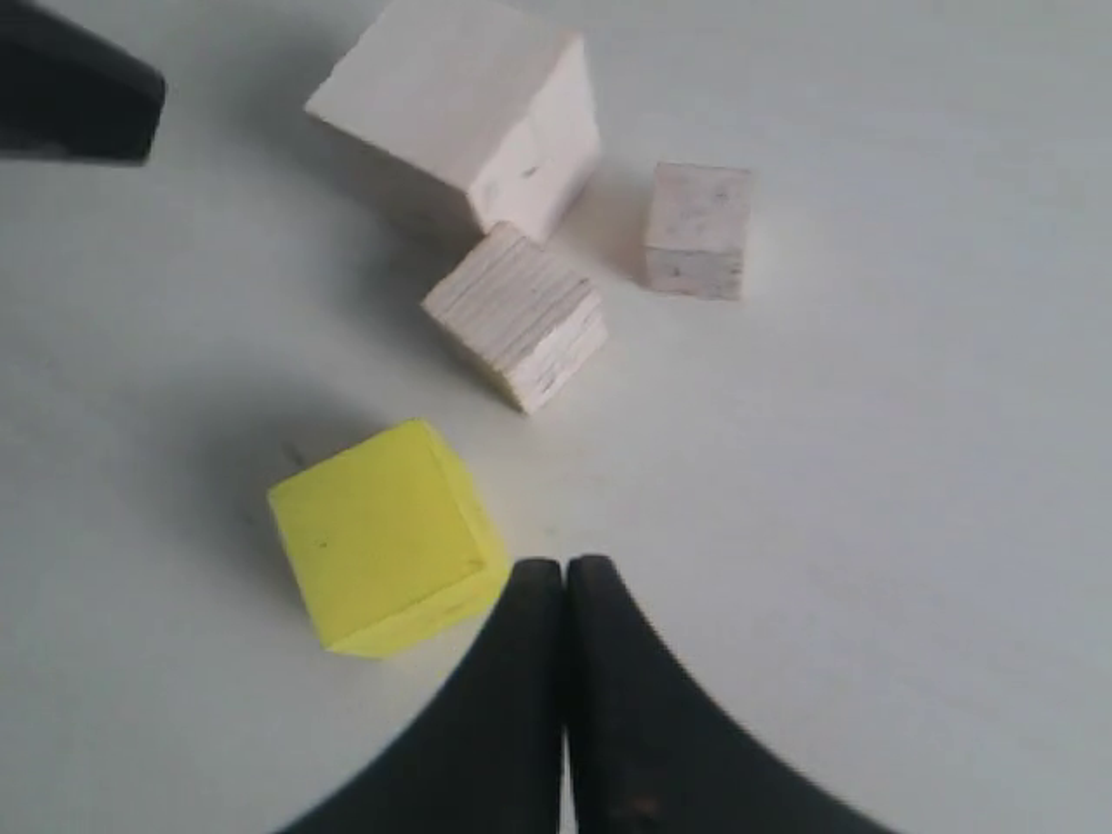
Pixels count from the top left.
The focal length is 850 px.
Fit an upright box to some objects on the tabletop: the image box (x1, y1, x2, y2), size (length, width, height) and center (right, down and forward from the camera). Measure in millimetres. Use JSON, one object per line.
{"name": "wooden block", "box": [422, 222, 606, 414], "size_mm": [52, 51, 51], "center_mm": [-14, -36, 346]}
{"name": "wooden block", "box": [645, 163, 752, 299], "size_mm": [42, 37, 40], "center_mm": [59, -74, 353]}

